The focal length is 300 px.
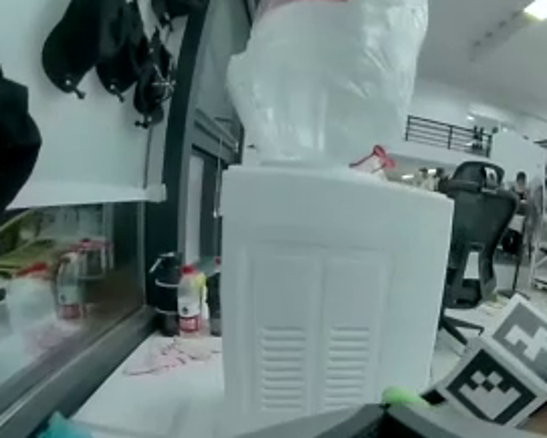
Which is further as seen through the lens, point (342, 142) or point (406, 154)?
point (406, 154)

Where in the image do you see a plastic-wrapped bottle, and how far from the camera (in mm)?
(332,21), 336 mm

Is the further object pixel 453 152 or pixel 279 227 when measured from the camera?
pixel 453 152

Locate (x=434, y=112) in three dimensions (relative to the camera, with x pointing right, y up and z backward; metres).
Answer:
(2.343, 1.720, -4.090)

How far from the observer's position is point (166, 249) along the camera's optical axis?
1034 millimetres

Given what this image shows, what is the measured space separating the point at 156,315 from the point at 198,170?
0.884 meters

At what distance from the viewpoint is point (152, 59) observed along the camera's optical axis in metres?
0.843

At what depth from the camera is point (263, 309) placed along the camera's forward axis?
344 millimetres

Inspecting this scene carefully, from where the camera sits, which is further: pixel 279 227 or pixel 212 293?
pixel 212 293

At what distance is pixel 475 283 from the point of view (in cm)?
138.3

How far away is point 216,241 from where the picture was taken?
2.057m

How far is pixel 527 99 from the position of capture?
11.425 feet

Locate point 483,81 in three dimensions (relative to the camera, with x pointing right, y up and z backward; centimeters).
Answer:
(289.8, 216.0, -358.1)

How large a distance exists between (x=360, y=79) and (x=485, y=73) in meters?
4.495

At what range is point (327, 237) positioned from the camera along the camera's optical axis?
329mm

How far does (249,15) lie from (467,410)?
207.5cm

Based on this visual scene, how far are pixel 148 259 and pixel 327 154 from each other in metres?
0.848

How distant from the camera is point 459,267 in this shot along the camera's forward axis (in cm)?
140.5
